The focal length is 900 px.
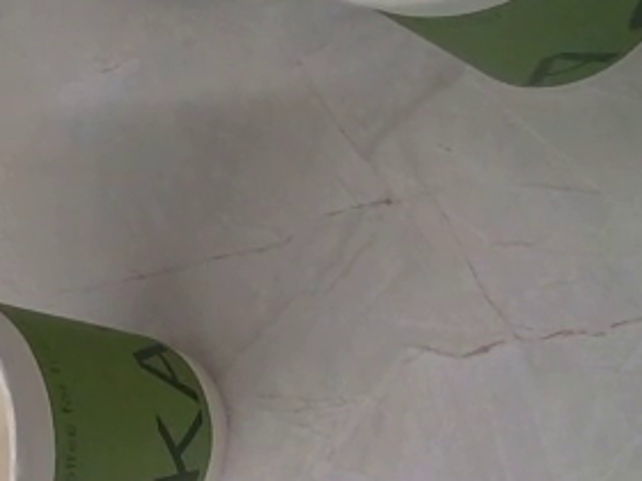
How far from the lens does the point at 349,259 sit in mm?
283

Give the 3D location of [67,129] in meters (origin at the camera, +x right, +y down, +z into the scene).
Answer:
(-0.097, -0.042, 0.344)

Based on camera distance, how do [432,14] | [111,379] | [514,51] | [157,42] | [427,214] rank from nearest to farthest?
[432,14]
[514,51]
[111,379]
[427,214]
[157,42]

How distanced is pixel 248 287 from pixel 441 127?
8.1cm

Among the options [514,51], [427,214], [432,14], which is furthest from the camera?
[427,214]

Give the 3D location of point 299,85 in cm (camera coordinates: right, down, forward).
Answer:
(-0.7, -5.0, 30.0)

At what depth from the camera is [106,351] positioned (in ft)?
0.818

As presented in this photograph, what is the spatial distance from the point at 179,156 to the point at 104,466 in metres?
0.127

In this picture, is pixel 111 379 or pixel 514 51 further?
pixel 111 379

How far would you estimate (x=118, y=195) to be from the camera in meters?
0.328

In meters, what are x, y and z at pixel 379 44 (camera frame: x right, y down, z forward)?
(0.018, -0.061, 0.289)

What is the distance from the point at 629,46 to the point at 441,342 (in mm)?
96

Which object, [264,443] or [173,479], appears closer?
[173,479]

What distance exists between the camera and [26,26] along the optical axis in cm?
36.1

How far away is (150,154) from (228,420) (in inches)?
3.93

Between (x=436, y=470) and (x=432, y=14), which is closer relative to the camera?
(x=432, y=14)

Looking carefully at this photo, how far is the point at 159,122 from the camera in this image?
0.324m

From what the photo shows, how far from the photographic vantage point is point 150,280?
0.317 meters

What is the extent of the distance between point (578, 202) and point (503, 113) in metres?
0.035

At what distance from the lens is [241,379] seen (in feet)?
0.968

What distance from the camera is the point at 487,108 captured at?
10.64 inches

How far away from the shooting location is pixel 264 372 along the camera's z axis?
0.292 m

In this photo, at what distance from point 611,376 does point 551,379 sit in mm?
16
